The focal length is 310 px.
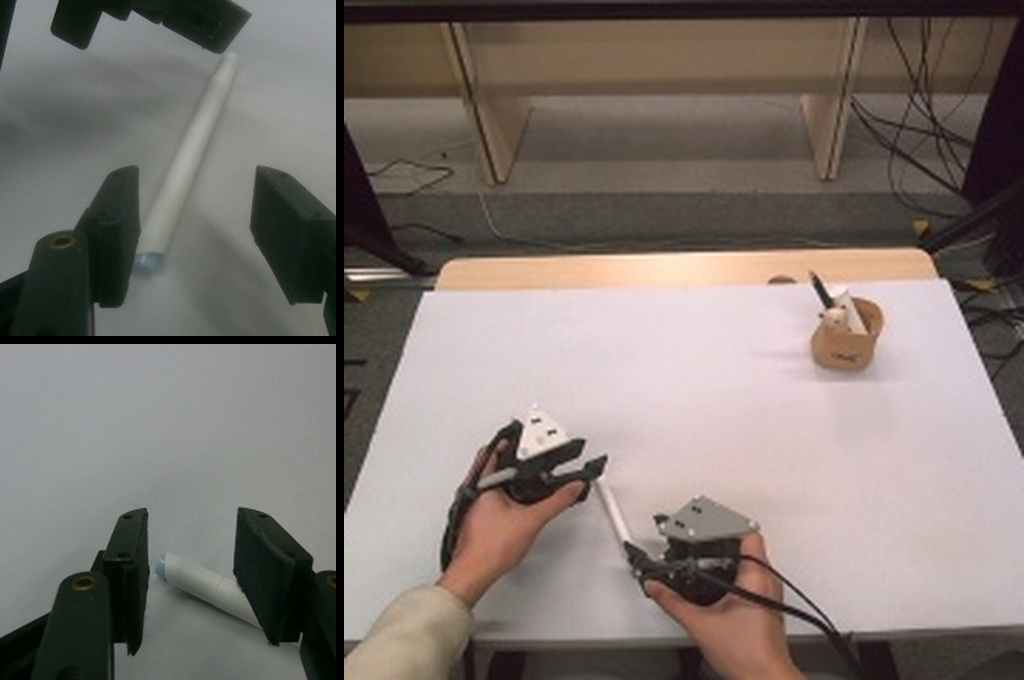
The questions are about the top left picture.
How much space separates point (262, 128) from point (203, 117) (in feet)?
0.109

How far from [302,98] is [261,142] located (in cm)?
4.4

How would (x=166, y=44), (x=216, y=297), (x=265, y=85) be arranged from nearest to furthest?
(x=216, y=297) < (x=265, y=85) < (x=166, y=44)

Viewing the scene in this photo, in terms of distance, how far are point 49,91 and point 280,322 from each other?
190mm

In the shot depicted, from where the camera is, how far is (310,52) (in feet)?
0.666

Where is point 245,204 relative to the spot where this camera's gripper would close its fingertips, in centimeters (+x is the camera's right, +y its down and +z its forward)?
(2.5, 1.0, 2.1)

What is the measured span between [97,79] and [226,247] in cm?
14.7

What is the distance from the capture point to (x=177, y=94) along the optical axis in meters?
0.190

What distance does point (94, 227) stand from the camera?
0.069m

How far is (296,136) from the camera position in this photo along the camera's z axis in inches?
6.15

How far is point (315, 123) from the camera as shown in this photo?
0.526 ft

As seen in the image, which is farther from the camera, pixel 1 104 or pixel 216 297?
pixel 1 104

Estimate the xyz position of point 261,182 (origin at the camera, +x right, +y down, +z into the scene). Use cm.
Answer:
(2.8, 0.4, 9.0)

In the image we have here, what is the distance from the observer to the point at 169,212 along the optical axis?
0.125 metres

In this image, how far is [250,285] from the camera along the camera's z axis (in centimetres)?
11.2

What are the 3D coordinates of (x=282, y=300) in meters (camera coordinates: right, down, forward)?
(0.041, 0.047, 0.107)

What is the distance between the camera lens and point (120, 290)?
0.073m

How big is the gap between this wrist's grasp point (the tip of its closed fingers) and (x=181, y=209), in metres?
0.023

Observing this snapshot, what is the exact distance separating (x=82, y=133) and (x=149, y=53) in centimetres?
8.7

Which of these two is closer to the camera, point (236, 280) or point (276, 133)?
point (236, 280)

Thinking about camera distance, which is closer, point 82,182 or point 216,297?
point 216,297

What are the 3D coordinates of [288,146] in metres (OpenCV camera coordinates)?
(0.061, -0.011, 0.153)

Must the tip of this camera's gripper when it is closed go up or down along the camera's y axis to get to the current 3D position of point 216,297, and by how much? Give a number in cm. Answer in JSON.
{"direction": "down", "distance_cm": 4.1}

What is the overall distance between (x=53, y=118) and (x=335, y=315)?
174 mm

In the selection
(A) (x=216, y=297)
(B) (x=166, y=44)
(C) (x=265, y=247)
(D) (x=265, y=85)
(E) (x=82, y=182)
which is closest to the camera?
(C) (x=265, y=247)

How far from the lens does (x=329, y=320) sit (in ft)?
0.223

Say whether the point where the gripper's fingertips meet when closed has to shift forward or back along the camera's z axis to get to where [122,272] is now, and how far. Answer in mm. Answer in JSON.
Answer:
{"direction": "back", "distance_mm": 40}
